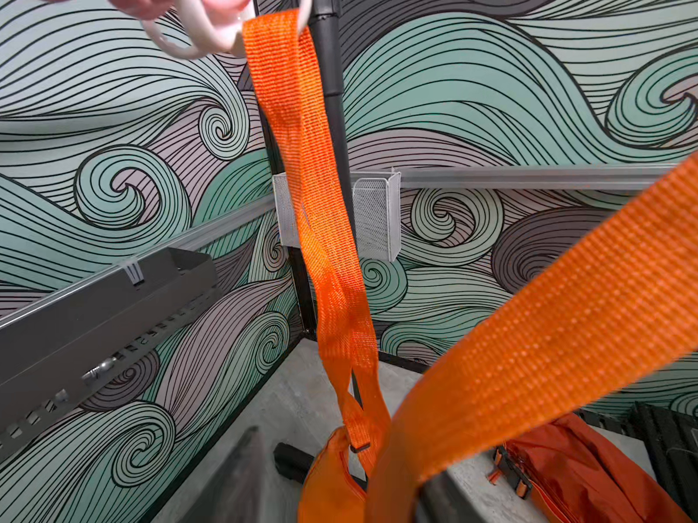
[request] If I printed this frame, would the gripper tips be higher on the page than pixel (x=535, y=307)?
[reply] No.
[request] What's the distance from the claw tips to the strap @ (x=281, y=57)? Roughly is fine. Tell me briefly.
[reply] The strap @ (x=281, y=57) lies roughly 14 centimetres from the fingertips.
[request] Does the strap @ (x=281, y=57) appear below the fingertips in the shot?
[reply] No.
